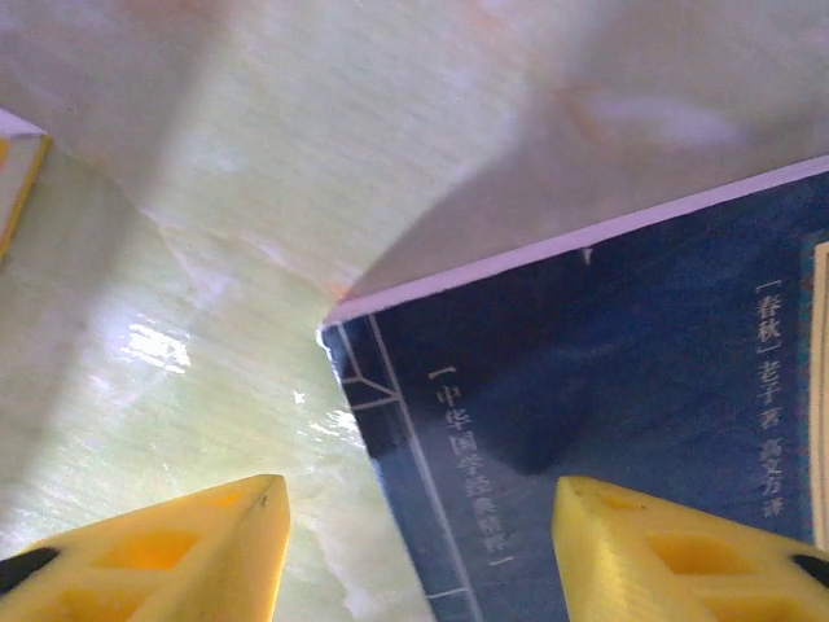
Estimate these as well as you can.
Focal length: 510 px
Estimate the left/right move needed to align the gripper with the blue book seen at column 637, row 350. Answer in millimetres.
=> I'd say 40 millimeters right.
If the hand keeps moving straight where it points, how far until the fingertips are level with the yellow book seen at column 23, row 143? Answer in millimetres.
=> Something like 9 millimeters.
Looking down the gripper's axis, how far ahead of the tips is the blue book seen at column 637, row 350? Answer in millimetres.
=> 9 millimeters along the approach axis.
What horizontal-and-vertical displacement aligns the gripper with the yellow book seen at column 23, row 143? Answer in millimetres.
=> Adjust 60 millimeters left and 57 millimeters up.
